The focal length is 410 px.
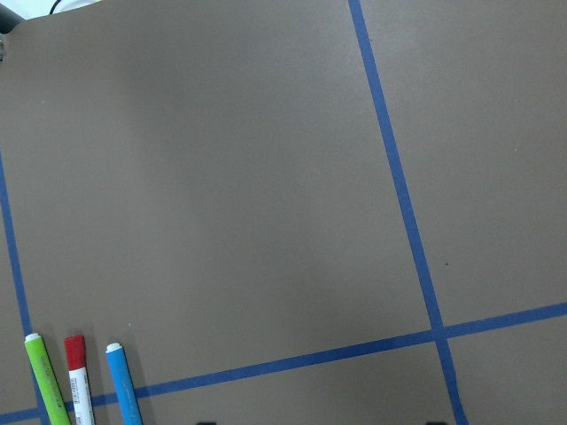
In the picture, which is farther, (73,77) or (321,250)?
(73,77)

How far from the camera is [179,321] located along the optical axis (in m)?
0.393

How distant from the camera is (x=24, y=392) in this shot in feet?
1.367

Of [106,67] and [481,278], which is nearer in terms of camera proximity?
[481,278]

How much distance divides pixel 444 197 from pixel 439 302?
0.092 metres

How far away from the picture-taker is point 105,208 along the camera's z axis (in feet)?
1.355

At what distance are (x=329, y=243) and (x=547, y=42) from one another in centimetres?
25.8

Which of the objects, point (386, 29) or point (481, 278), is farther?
point (386, 29)

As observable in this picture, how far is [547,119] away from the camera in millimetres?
350

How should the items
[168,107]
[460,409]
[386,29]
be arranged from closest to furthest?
[460,409] < [386,29] < [168,107]

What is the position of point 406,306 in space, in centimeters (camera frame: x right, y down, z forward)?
(10.8, 8.4, 35.9)

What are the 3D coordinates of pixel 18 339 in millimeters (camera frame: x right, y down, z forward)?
(-275, 133, 421)

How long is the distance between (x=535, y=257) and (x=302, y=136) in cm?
22.7

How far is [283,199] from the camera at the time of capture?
1.257 feet

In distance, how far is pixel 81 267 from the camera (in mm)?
413

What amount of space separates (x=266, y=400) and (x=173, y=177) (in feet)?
0.750

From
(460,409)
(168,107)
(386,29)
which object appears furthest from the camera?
(168,107)

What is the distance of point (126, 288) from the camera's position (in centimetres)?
40.4

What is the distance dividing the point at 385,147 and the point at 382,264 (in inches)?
4.16

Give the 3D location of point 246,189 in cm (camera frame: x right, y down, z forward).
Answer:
(-3.5, -2.0, 39.0)

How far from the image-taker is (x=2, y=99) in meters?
0.441

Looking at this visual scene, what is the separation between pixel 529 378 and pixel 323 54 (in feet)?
1.103

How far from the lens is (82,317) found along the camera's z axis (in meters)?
0.410
